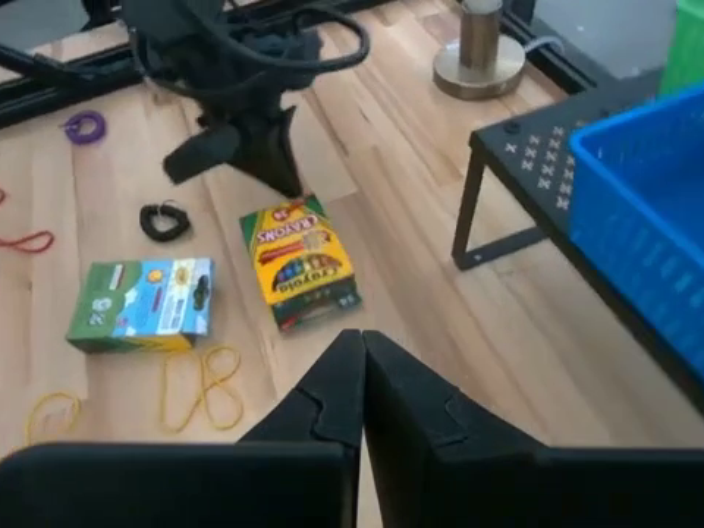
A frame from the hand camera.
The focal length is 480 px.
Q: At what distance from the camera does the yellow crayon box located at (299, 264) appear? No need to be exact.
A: 36 centimeters
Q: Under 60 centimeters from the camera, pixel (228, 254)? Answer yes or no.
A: yes
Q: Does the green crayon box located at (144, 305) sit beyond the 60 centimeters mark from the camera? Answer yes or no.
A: no
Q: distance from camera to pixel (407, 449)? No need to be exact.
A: 7 centimeters
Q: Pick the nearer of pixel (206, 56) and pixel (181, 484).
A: pixel (181, 484)
